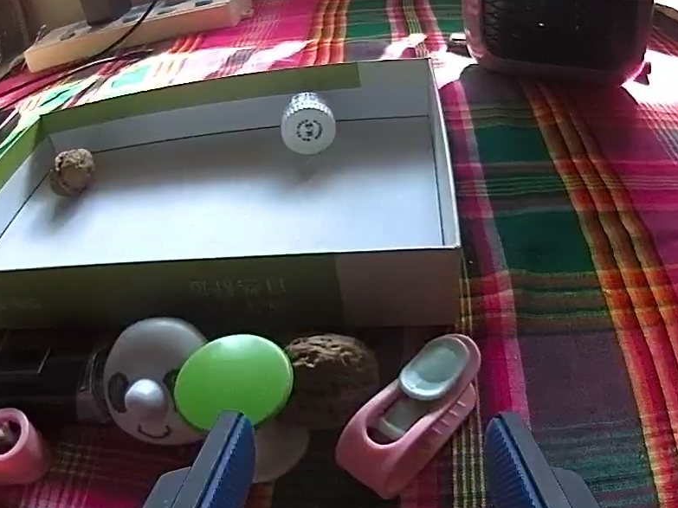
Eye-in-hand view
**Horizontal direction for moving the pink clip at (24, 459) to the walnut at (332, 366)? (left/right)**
right

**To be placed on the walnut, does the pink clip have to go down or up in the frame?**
up

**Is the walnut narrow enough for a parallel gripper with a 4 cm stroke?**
yes

